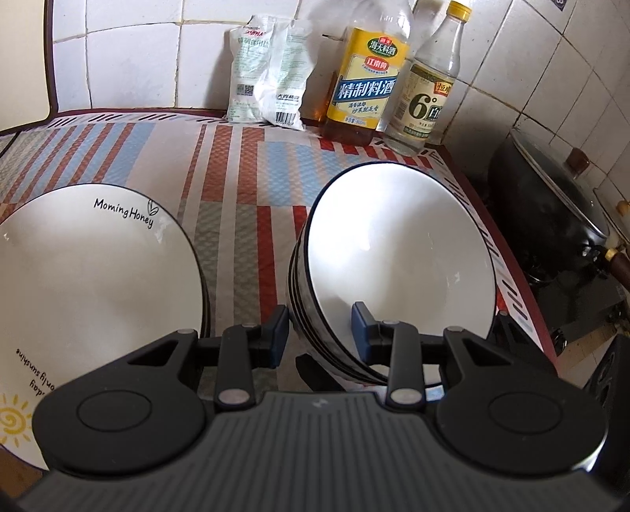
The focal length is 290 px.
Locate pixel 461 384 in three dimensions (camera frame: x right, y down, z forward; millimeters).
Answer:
(34, 34, 60)

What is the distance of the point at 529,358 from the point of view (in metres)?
0.146

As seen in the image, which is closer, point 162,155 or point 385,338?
point 385,338

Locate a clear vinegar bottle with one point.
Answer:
(427, 91)

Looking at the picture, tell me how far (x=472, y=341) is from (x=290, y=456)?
0.068 meters

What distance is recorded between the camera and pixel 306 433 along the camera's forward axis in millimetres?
51

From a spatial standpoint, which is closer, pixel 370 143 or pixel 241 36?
pixel 241 36

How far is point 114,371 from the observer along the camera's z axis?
0.199 feet

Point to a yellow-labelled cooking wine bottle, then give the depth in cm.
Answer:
[364, 83], 32.0 cm

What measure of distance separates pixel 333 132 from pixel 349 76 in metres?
0.083

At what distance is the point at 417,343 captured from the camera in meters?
0.086

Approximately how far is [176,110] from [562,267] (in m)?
0.618

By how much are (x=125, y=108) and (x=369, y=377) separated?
17.87 inches

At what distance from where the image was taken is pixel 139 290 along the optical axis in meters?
0.174

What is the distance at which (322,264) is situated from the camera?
6.19 inches

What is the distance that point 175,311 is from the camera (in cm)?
16.0

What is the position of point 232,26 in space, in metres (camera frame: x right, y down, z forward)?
(-0.111, -0.277, 0.291)

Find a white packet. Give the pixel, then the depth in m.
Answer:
(268, 75), 0.320 m

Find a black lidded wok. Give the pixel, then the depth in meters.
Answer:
(551,205), 0.302 meters

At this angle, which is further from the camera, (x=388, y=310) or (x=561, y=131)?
(x=561, y=131)

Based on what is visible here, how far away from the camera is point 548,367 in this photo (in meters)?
0.132
